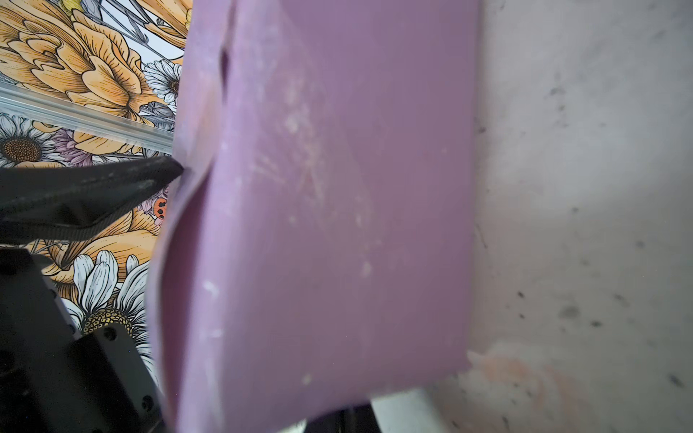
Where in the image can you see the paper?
(337,206)

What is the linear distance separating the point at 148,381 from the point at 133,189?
0.324 ft

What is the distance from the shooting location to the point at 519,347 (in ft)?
0.23

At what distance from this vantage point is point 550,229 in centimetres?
6.6

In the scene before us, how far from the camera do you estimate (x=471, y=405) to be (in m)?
0.08

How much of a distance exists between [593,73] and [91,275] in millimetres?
775

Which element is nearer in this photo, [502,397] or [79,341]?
[502,397]

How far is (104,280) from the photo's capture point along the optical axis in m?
0.54

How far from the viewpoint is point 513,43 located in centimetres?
7.6

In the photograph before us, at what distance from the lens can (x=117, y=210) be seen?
0.420ft

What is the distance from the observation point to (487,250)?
0.08 meters

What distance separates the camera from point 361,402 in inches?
2.62

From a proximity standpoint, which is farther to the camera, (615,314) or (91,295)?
(91,295)

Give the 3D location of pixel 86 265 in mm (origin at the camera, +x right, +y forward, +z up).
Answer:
(-550, 525, -71)

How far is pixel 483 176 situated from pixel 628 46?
0.04m

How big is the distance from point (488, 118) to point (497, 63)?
1.6 cm

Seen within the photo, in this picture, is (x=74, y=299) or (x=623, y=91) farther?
(x=74, y=299)

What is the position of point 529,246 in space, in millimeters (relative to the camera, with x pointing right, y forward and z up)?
(54, 69, -5)
